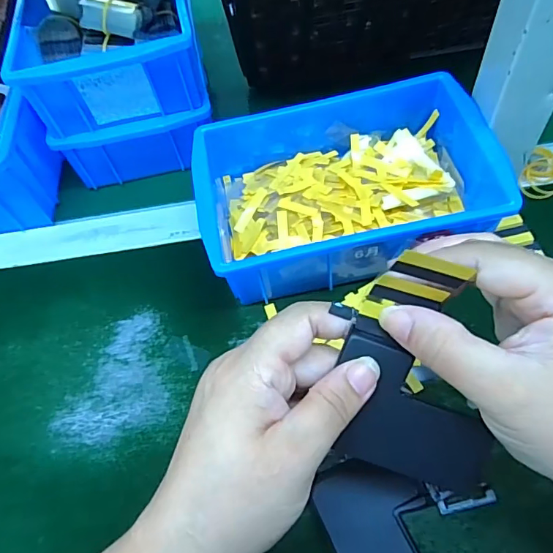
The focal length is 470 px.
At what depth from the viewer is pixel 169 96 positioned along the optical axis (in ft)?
1.165

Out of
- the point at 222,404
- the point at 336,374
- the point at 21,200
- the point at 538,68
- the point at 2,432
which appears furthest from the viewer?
the point at 21,200

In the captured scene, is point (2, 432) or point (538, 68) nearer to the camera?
point (538, 68)

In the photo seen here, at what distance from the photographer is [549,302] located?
0.166 m

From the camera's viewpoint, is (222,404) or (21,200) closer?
(222,404)

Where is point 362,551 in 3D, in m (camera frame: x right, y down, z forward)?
(0.045, 0.143, 0.244)

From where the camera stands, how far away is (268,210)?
0.353 metres

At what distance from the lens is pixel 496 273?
0.569 feet

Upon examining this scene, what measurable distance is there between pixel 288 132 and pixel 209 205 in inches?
4.22

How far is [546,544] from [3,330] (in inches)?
14.84

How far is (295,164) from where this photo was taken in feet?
1.220

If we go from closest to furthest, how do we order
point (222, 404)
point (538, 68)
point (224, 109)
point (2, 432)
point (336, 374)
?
point (222, 404), point (336, 374), point (538, 68), point (2, 432), point (224, 109)

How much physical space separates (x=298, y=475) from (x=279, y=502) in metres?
0.011

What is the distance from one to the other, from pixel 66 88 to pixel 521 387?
339 mm

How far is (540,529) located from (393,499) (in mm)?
79

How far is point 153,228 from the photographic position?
1.283ft

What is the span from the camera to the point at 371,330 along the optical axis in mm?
200

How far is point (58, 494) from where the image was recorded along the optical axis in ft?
0.945

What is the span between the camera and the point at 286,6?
0.340 meters

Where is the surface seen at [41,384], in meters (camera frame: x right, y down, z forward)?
(-0.163, 0.075, 0.326)

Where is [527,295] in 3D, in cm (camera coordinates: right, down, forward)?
(9.1, 0.7, 16.9)

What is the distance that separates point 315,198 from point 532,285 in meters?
0.200

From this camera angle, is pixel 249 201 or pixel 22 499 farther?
pixel 249 201
